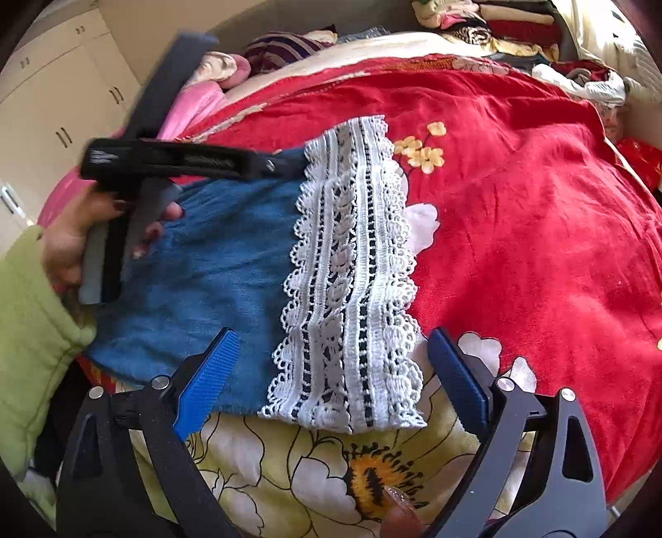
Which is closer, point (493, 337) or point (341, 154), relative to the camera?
point (493, 337)

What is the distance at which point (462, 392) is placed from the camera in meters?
0.07

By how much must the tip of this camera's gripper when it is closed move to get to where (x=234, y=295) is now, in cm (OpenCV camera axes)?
(-5.9, -1.7, 1.7)

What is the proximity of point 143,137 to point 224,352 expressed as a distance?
0.13m

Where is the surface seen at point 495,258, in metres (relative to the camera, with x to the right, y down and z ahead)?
(0.083, -0.003, 0.109)

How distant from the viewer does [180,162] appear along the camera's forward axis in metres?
0.12

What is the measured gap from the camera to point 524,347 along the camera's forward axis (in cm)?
8.2

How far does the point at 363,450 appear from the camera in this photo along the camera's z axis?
0.279ft

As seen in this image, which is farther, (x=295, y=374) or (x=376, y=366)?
(x=295, y=374)

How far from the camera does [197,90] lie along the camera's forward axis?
0.78m

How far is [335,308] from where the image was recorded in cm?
10.7

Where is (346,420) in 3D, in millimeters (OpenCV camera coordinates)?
(6, 55, 78)

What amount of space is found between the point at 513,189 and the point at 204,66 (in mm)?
1530

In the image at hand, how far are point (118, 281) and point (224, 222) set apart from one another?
0.331ft

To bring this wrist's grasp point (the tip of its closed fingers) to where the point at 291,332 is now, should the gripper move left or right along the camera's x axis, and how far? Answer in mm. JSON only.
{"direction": "left", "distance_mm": 20}

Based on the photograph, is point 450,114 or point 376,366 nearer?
point 376,366

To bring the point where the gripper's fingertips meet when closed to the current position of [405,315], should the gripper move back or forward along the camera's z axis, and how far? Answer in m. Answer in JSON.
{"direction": "back", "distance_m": 0.041}

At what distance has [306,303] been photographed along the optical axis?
121 mm

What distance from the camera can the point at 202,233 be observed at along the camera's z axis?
190mm

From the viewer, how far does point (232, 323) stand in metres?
0.14

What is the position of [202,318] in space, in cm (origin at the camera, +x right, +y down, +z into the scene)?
(-8.1, 3.4, 14.5)

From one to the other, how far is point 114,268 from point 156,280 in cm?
4.3

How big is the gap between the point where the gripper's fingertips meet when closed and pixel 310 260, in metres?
0.04

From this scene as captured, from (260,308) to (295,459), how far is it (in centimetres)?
8.2

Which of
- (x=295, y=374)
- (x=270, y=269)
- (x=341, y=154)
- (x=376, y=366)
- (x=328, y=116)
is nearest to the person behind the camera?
(x=376, y=366)

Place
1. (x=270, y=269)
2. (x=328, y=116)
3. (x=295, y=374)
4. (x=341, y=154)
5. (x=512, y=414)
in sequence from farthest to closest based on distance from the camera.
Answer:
(x=328, y=116) > (x=341, y=154) > (x=270, y=269) > (x=295, y=374) > (x=512, y=414)

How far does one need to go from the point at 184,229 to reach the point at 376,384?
0.675 ft
